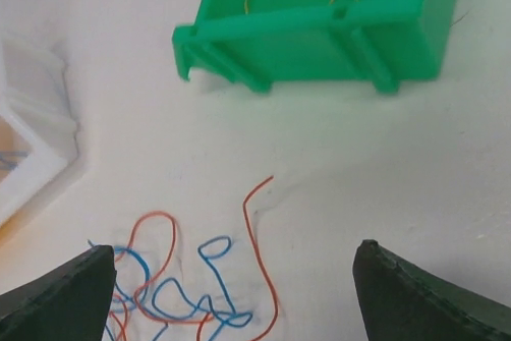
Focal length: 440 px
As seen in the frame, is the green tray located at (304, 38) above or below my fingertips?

above

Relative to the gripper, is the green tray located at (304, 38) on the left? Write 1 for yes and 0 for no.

0

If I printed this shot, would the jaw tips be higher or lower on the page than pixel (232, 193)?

lower

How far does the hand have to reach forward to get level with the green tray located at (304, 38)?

around 0.123 m

